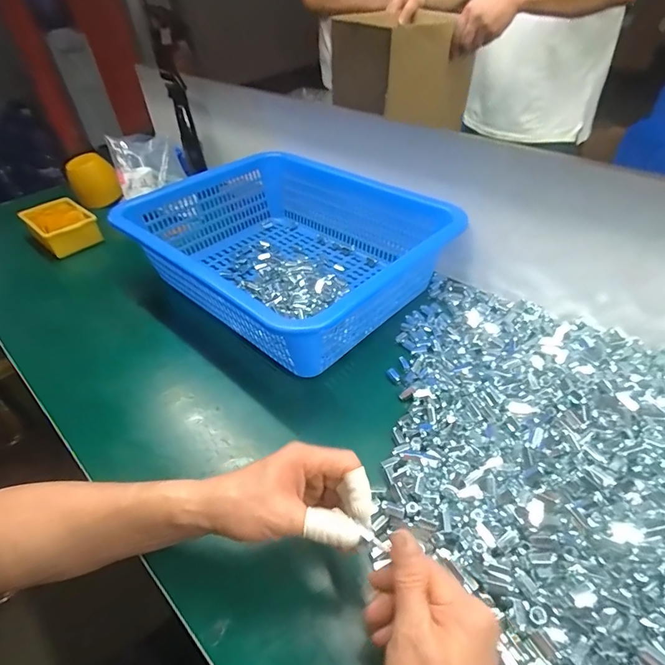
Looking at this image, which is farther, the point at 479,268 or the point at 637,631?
the point at 479,268

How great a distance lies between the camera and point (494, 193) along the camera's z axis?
618mm

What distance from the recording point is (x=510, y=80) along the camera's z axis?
3.689ft

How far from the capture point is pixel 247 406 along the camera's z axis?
507 millimetres

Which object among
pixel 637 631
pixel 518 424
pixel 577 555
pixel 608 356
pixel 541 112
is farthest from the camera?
pixel 541 112

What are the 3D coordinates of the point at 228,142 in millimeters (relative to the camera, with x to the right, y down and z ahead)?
(-234, -426, 925)

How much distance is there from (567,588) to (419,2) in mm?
1153

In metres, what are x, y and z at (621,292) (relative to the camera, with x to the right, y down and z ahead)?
(0.381, -0.053, 0.543)

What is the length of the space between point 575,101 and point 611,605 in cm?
117.6

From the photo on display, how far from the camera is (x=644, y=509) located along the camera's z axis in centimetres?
34.4

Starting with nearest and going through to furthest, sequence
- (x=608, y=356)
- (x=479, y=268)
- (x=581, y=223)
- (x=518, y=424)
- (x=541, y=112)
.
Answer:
(x=518, y=424), (x=608, y=356), (x=581, y=223), (x=479, y=268), (x=541, y=112)

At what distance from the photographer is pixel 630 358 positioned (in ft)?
1.608

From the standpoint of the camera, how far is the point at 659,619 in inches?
11.65

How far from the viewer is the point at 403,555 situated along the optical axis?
28.4 cm

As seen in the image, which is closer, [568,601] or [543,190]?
[568,601]

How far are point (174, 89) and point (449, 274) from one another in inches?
26.66

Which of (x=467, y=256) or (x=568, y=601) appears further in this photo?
(x=467, y=256)

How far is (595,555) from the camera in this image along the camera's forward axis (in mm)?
333

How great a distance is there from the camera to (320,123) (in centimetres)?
95.5

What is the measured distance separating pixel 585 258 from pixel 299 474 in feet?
1.606

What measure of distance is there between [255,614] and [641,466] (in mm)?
369

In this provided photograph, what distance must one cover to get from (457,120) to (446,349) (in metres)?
0.720

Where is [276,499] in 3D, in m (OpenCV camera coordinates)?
(-0.043, 0.126, 0.311)
